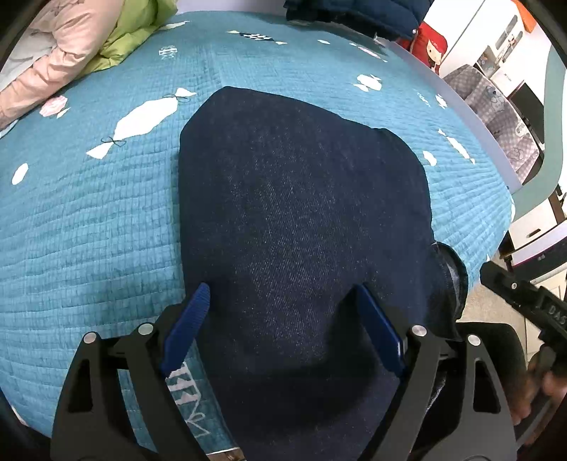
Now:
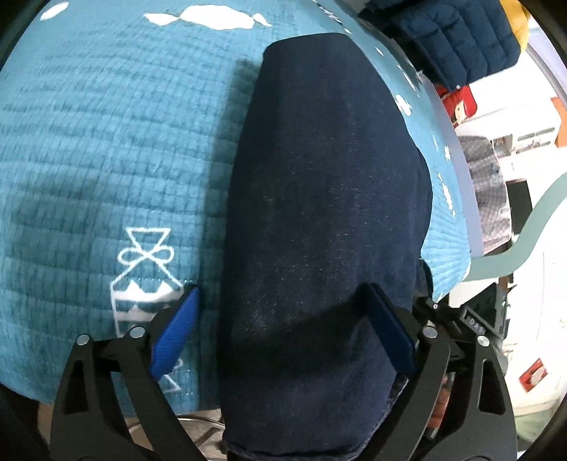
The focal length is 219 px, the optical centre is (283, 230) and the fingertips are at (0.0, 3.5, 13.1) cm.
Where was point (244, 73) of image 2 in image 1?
[179, 167]
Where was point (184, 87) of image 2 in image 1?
[137, 211]
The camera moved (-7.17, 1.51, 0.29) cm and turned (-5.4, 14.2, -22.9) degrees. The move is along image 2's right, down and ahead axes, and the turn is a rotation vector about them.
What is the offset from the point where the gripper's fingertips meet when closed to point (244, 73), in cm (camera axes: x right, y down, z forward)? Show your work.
In image 1: (179, 167)
Lens distortion: large, but it has little effect on this depth
Corrected for the turn = (179, 167) rotated by (5.4, -14.2, 22.9) degrees = (144, 77)
Shift in x = 144 - 244 = -100 px
Pixels from centre = 144 - 283 = -139 px
Depth = (focal length · move right - pixels from centre · move ahead) / shift = (219 · (-7.17) - (-139) · 0.29) / (-100) = (-1570.23 - (-40.31)) / (-100) = -1529.92 / (-100) = 15.3 cm
Right of the camera ≈ -3.4 cm
Down from the camera ≈ -13.6 cm
Offset = (right, down, depth) - fingertips = (-3.4, -13.6, 15.3) - (0.0, 3.5, 13.1) = (-3.4, -17.1, 2.2) cm
If I closed now, would that point be between the fingertips? no
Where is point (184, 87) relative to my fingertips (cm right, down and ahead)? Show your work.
In image 1: (137, 211)
Lens distortion: too large to triangulate
Depth by eye ≈ 11.6 cm
Right of the camera ≈ -6.8 cm
Down from the camera ≈ -9.8 cm
Offset = (right, down, depth) - fingertips = (-6.8, -9.8, 11.6) - (0.0, 3.5, 13.1) = (-6.8, -13.3, -1.5) cm
If I closed now, would that point be between the fingertips? no
